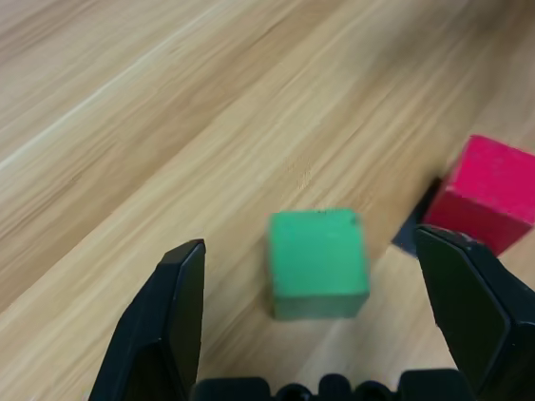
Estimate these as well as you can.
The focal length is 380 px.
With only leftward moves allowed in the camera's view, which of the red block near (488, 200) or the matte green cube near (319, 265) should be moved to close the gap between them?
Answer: the red block
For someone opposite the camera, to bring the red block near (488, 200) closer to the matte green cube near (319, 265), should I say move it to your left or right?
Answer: right
